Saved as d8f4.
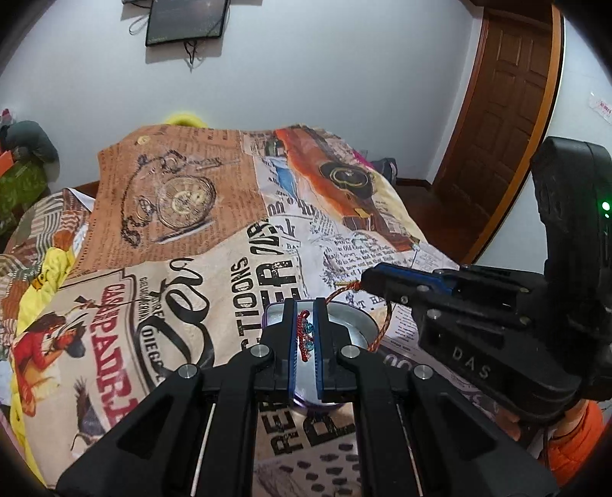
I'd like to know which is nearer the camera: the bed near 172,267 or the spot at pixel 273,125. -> the bed near 172,267
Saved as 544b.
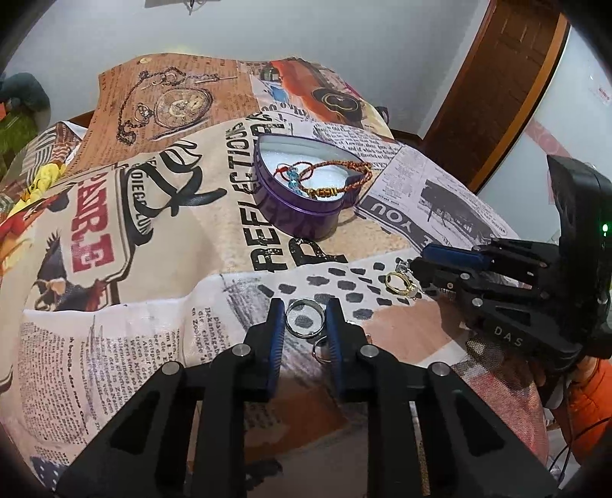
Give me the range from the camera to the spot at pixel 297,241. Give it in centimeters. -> about 16.2 cm
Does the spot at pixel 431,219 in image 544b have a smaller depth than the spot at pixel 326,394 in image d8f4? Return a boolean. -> false
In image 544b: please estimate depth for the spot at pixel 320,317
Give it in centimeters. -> about 12.6 cm
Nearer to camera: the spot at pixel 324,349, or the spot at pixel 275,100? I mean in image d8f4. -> the spot at pixel 324,349
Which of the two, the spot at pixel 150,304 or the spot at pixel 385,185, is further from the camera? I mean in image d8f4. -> the spot at pixel 385,185
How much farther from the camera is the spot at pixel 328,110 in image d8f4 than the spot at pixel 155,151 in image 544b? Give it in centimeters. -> 96.3 cm
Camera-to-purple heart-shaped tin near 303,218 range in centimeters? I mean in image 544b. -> about 15.4 cm
